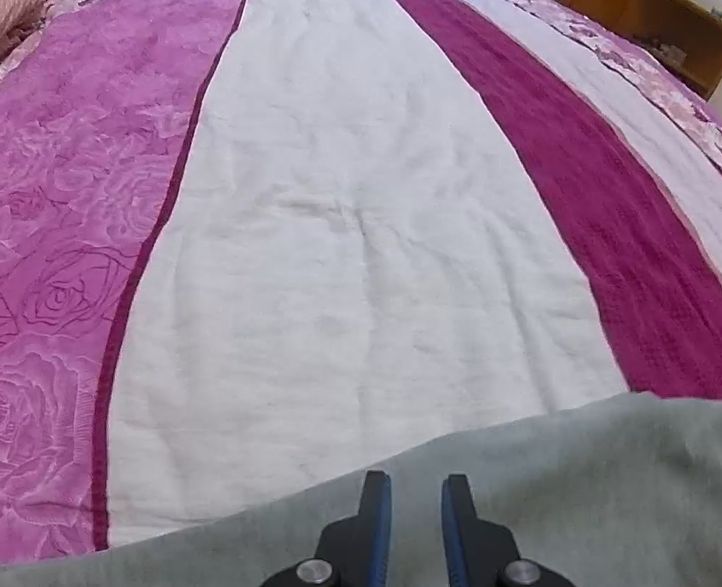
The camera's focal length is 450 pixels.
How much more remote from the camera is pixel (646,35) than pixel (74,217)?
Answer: 1388 mm
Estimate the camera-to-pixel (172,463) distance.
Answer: 165 mm
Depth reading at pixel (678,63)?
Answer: 1576 mm
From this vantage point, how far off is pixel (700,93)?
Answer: 1547 mm
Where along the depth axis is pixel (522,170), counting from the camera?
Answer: 349 mm
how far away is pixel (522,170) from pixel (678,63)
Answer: 2163 mm
